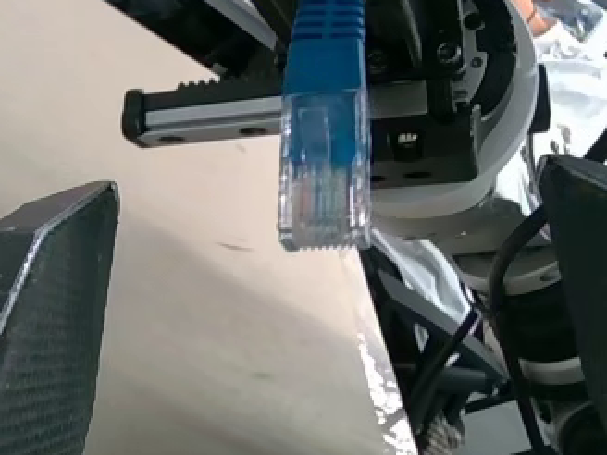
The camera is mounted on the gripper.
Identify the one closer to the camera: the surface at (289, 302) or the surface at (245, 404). The surface at (245, 404)
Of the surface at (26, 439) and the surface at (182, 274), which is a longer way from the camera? The surface at (182, 274)
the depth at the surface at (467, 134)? 13.3 centimetres
